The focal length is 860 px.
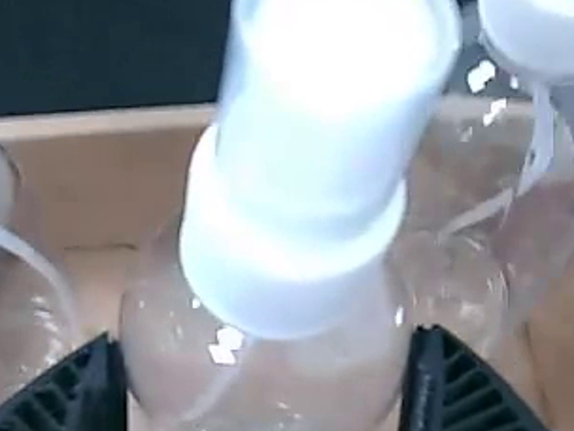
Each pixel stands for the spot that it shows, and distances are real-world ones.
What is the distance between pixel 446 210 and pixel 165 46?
13.3 cm

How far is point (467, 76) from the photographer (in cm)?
13.7

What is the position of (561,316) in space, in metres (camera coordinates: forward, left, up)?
(0.192, -0.060, -0.022)

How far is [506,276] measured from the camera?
171 mm

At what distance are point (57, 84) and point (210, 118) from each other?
0.091 meters

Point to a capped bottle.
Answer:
[287, 244]

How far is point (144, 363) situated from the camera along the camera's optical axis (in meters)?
0.114

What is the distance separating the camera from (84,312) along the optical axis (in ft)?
0.707

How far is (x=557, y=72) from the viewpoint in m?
0.124

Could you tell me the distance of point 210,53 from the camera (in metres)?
0.260

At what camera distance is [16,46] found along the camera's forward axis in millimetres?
262

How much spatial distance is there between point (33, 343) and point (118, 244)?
0.063 metres

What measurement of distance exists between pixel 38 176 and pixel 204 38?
0.089 meters

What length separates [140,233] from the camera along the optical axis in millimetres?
218

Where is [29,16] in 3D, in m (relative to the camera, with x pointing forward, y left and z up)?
(0.268, 0.081, 0.063)
